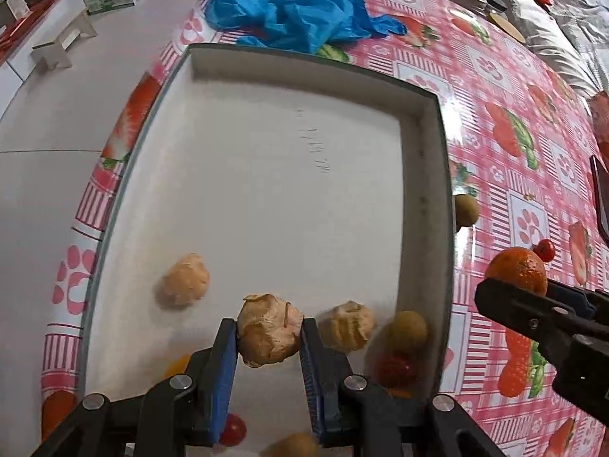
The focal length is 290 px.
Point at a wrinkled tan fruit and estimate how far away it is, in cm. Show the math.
Pixel: (270, 330)
Edge pixels: (270, 293), (270, 364)
Apparent span = 364 − 293 = 71 px
Actual span ≈ 2.8 cm
Depth = focal length × actual span ÷ apparent span = 290 × 2.8 ÷ 71 = 11.4 cm
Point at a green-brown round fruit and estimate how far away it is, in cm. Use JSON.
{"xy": [407, 331], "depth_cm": 16.1}
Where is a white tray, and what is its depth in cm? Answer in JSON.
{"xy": [430, 194], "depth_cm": 19.3}
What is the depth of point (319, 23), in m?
0.21
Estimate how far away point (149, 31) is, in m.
0.98
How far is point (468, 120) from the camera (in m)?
0.23
